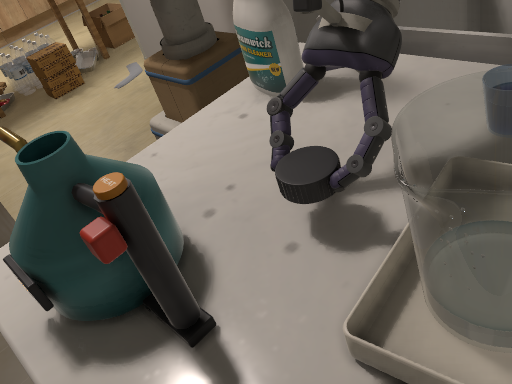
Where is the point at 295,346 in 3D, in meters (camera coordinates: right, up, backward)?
(0.030, -0.116, -0.364)

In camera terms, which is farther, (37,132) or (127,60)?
(127,60)

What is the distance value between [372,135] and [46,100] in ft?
11.493

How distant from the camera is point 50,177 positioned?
388 mm

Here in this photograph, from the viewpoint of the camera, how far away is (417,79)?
2.022ft

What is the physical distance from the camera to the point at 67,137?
0.399 meters

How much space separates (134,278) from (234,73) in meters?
0.768

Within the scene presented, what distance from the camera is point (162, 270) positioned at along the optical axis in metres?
0.351

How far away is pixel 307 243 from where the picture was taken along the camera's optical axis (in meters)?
0.444

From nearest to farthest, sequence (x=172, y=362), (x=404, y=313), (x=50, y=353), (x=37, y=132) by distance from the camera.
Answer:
(x=404, y=313), (x=172, y=362), (x=50, y=353), (x=37, y=132)

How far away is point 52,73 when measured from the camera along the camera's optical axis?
3.339m

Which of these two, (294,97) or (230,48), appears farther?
(230,48)

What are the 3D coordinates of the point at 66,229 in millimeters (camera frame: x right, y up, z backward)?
(-152, -30, -388)

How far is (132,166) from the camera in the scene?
1.482ft

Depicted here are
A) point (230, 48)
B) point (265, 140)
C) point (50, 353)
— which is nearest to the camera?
point (50, 353)

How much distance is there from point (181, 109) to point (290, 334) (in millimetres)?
833

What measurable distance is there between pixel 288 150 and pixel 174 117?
769 millimetres

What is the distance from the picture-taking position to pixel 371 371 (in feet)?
1.093

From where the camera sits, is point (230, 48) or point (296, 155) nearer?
point (296, 155)

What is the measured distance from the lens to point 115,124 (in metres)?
2.824

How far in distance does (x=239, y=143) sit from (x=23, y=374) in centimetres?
134.2

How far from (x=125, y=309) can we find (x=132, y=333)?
0.072 feet

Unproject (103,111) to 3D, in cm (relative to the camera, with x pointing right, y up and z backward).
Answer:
(-95.0, 50.2, -302.2)
